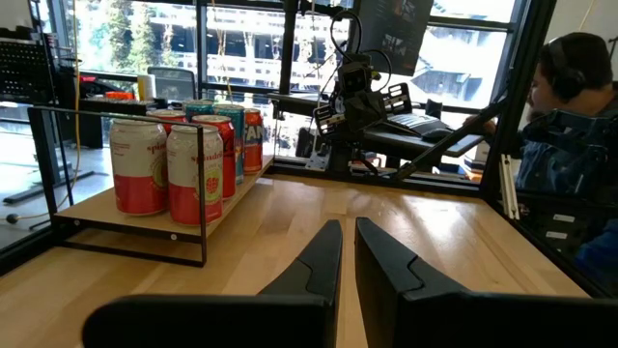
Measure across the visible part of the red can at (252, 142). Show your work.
Physical size ≈ 12.1 cm
Opposite edges: (252, 173), (254, 109)
Size in pixels = √((254 - 252)² + (173 - 109)²) = 64 px
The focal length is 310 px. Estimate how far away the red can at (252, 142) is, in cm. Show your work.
Depth = focal length × physical size / size in pixels = 310 × 12.1 / 64 = 58.6 cm
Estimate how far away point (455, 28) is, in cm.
325.2
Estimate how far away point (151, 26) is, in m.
3.076
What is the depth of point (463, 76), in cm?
336.6
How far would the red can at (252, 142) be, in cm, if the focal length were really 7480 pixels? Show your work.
Depth = focal length × physical size / size in pixels = 7480 × 12.1 / 64 = 1414.2 cm
